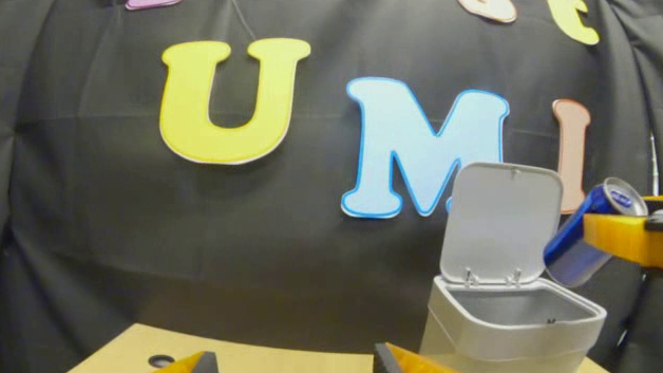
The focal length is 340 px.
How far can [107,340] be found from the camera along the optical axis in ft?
2.312

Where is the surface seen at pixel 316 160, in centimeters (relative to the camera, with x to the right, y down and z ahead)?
(-3.2, -6.5, 72.5)

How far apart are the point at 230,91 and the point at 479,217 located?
2.005ft

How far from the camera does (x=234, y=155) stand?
2.364 ft

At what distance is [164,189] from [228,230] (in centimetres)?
18.9

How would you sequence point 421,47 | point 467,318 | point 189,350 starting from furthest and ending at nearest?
point 421,47 > point 189,350 > point 467,318

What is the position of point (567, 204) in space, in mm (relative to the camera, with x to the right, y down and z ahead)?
(656, 42, 767)

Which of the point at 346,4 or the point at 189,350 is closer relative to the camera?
the point at 189,350

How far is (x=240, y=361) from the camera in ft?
2.091

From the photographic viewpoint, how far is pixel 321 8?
76.7cm

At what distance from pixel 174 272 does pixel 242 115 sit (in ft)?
1.471

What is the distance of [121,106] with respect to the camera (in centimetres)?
71.0

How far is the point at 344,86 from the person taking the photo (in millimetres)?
747

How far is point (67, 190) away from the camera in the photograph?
2.279 ft

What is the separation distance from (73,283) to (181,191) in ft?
1.540

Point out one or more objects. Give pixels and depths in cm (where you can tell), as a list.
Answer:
- can (578, 255)
- grey desktop bin (512, 331): 29.0 cm

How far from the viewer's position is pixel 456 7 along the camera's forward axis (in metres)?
0.779

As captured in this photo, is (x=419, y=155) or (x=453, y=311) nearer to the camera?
(x=453, y=311)
